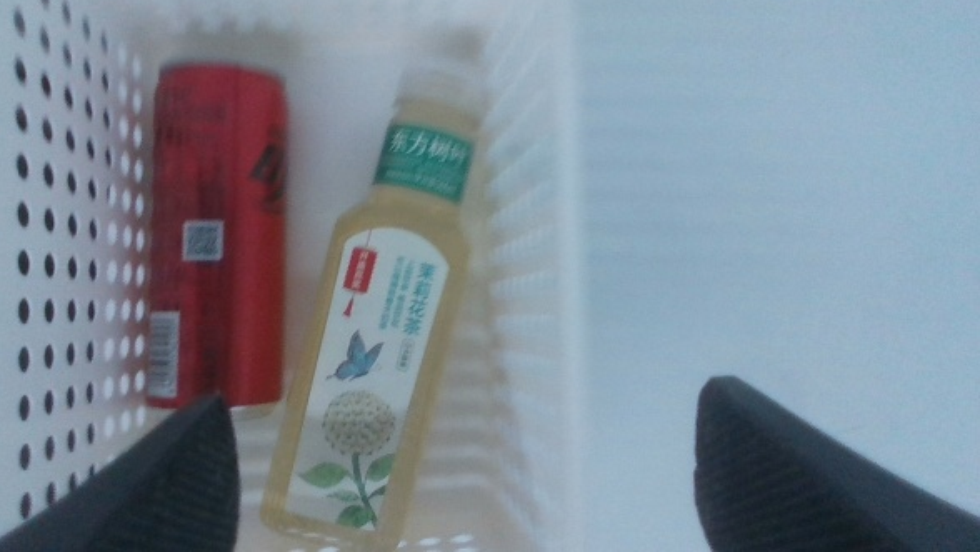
Q: Which way should the camera turn, right or left, for the red can near (219, 227) to still be visible after whatever is at the centre of the current view has left the frame?
A: Left.
Q: Which side of the yellow tea bottle near (385, 329), left or right from the camera's view, can a gripper come in from sideways with no risk of bumping the red can near (219, 227)?
A: Right.
Q: Calling sorted(objects, key=lambda o: o.y) on pixel coordinates with y pointing down, which is first, the yellow tea bottle near (385, 329) or the red can near (219, 227)?
A: The red can.
